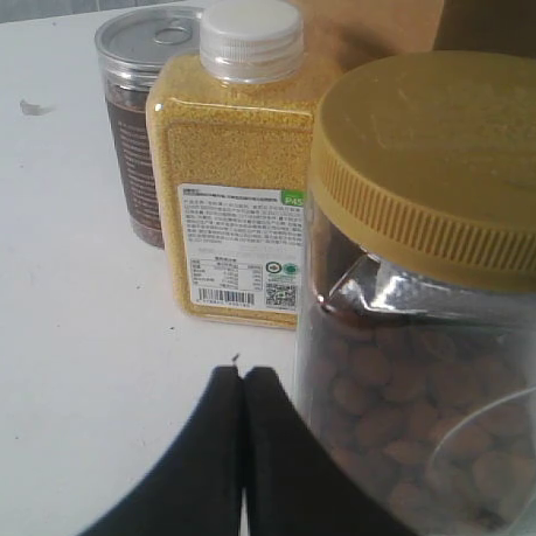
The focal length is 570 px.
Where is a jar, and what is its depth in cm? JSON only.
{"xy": [454, 356], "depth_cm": 15.5}
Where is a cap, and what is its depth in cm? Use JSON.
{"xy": [252, 37], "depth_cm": 20.6}
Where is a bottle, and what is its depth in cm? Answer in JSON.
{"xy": [231, 108], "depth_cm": 21.8}
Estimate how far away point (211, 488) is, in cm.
7.4
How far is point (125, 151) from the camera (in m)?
0.314
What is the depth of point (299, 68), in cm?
22.7
